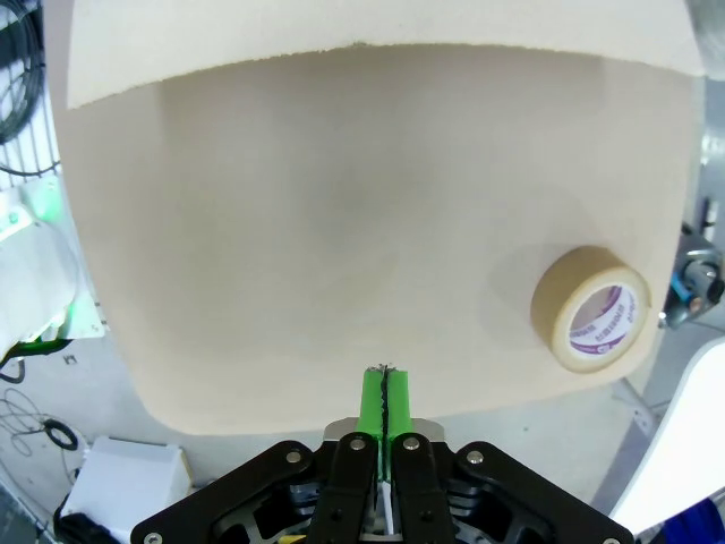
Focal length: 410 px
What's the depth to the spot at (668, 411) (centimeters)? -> 52.0 centimeters
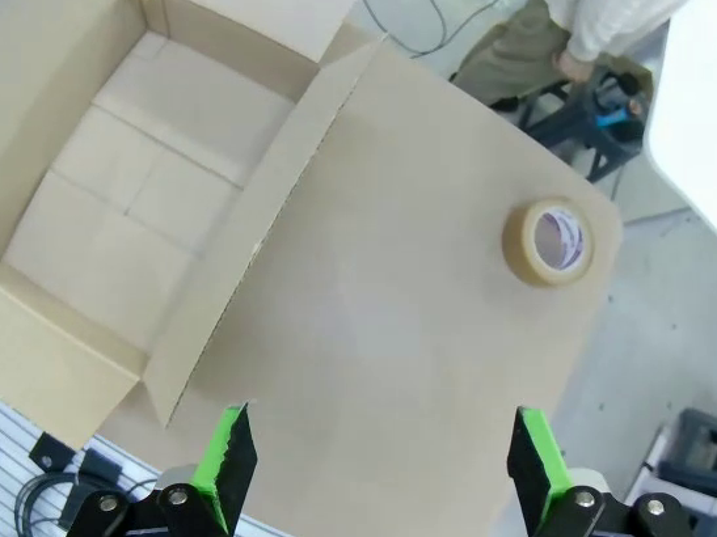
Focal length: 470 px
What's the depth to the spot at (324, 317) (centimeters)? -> 53.7 centimeters
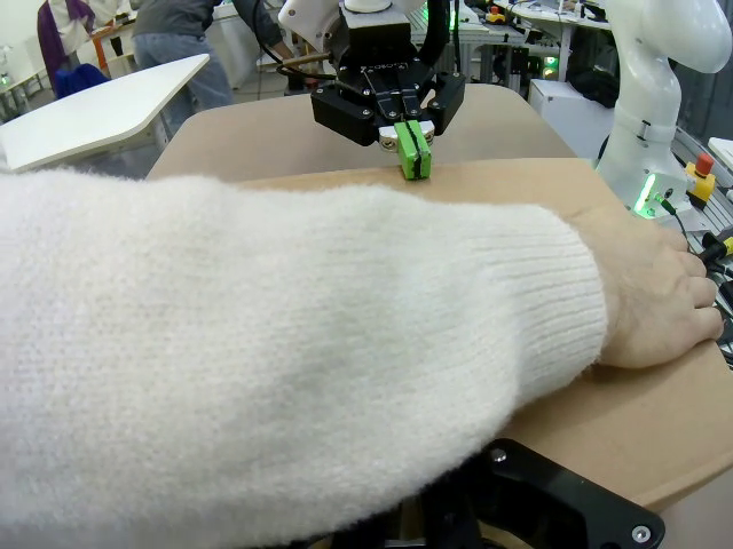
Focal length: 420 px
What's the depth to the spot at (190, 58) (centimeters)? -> 107.2 centimeters
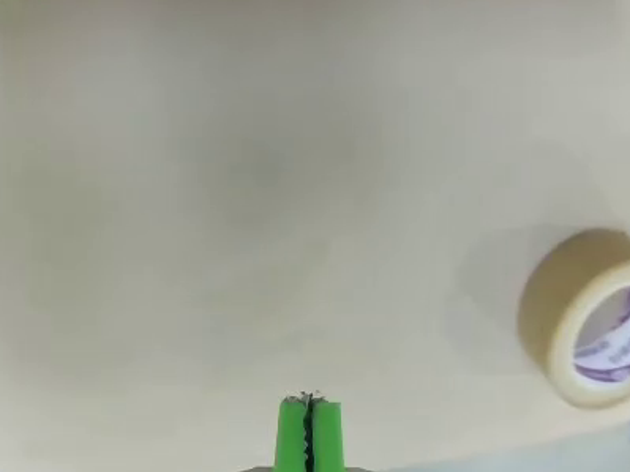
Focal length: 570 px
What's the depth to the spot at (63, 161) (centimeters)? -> 30.1 centimeters
